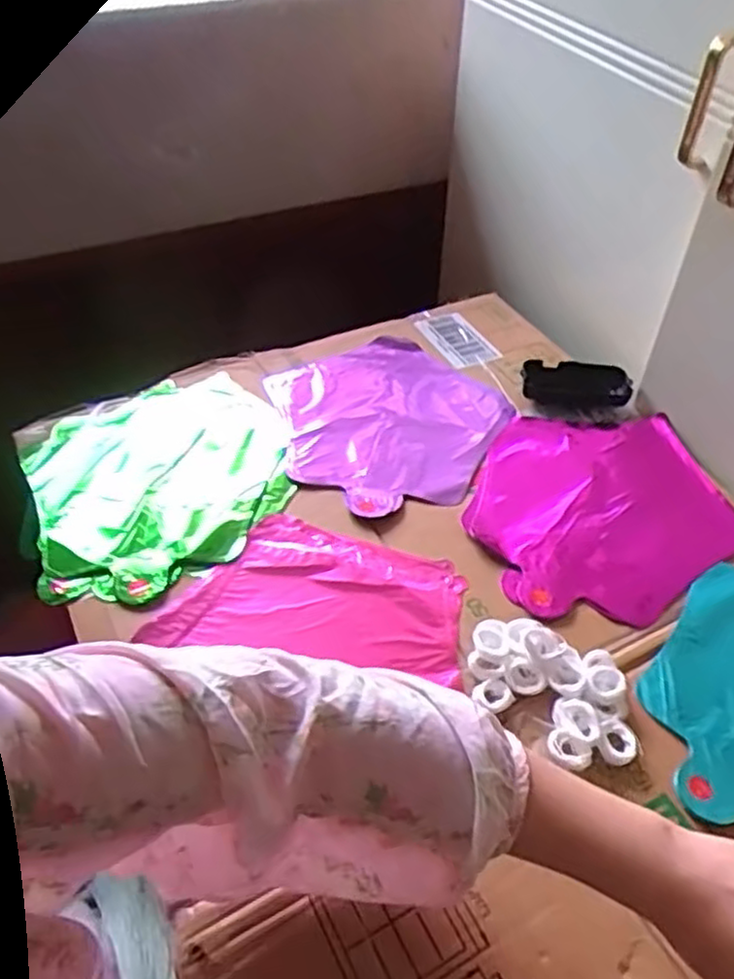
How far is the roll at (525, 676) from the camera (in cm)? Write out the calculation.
Opposite edges: (504, 678), (544, 678)
True size ≈ 2.9 cm
Size in the image = 544 − 504 = 40 px
Focal length ≈ 730 px
Distance = focal length × true size ÷ size in the image = 730 × 2.9 ÷ 40 = 52.9 cm
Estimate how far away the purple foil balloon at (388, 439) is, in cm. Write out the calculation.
Opposite edges: (276, 410), (514, 410)
True size ≈ 23.9 cm
Size in the image = 514 − 276 = 238 px
Distance = focal length × true size ÷ size in the image = 730 × 23.9 ÷ 238 = 73.3 cm
